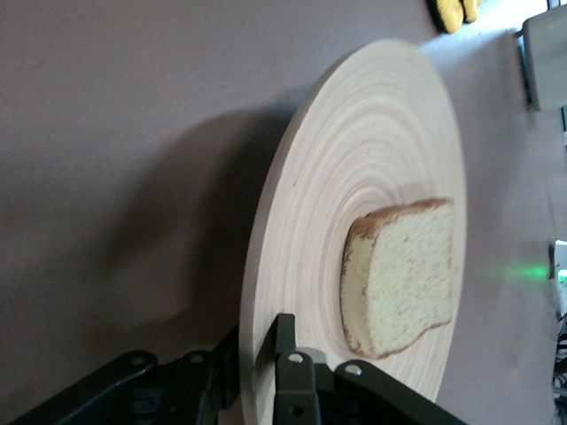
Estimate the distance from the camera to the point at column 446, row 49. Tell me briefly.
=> Around 49.5 centimetres.
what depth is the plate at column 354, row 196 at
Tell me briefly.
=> Maybe 21.9 centimetres.
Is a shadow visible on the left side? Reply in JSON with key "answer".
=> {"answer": "yes"}
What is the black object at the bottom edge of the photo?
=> A robot gripper
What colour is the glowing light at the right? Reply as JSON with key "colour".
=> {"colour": "green"}
